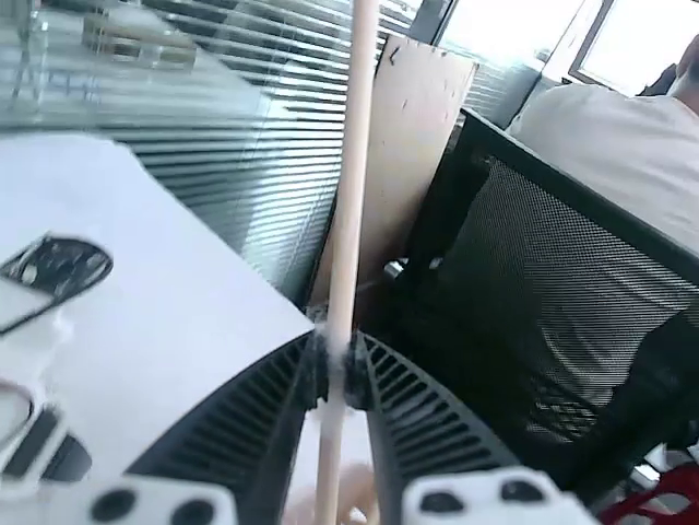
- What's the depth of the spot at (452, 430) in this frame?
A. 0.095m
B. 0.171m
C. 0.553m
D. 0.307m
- A. 0.095m
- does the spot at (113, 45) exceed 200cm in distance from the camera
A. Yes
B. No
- B. No
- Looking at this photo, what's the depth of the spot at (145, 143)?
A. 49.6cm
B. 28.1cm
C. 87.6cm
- C. 87.6cm
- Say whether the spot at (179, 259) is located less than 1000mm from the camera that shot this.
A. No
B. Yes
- B. Yes
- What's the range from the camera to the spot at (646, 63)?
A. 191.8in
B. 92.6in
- B. 92.6in
